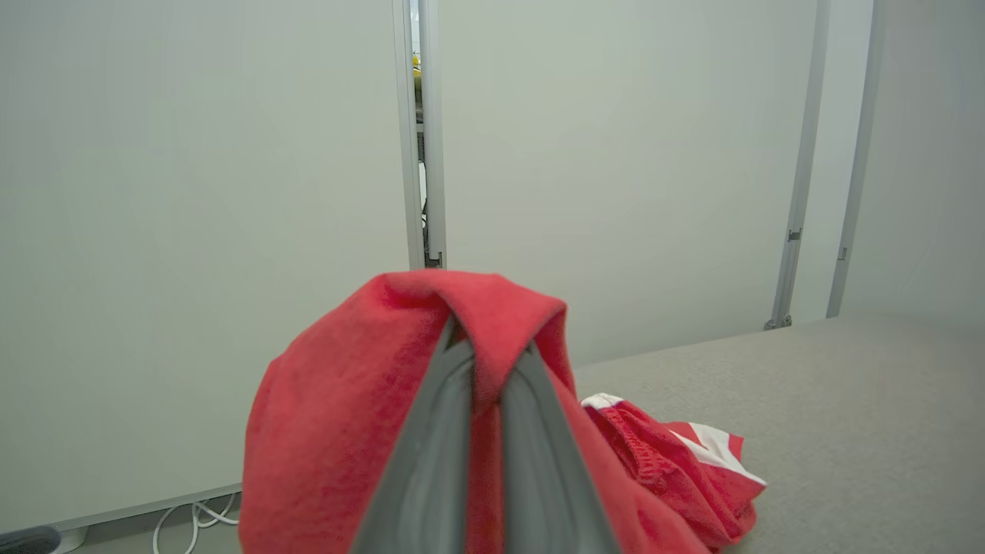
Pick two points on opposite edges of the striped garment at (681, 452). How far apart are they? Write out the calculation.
Physical span ~ 12.9 cm
Opposite edges: (627, 401), (755, 521)
Span in pixels = sqrt((755 - 627)**2 + (521 - 401)**2) = 175 px
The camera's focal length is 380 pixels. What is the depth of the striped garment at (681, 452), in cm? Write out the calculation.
Depth = focal length * physical span / span in pixels = 380 * 12.9 / 175 = 28.0 cm
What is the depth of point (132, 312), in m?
0.601
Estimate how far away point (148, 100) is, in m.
0.547
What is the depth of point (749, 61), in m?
0.903
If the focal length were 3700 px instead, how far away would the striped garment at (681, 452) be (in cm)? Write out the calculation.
Depth = focal length * physical span / span in pixels = 3700 * 12.9 / 175 = 272.7 cm
